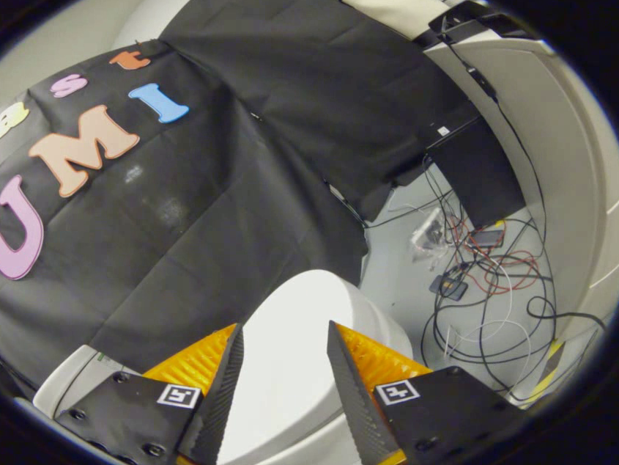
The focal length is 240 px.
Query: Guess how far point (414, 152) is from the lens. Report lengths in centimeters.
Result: 96.0 cm.
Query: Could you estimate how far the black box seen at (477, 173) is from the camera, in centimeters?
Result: 47.5 cm.
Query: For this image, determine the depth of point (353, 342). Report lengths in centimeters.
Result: 11.2 cm.
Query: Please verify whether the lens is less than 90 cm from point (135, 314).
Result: Yes.
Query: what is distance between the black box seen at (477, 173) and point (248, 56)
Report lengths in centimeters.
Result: 106.0 cm.
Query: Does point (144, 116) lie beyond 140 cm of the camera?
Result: No.
